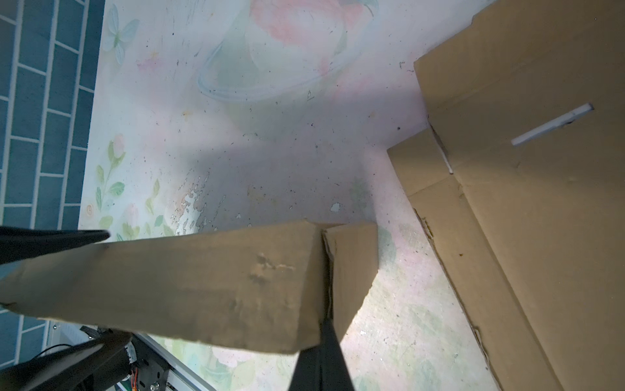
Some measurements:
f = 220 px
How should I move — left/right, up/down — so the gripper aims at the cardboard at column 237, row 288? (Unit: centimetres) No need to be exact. left 3cm / up 2cm
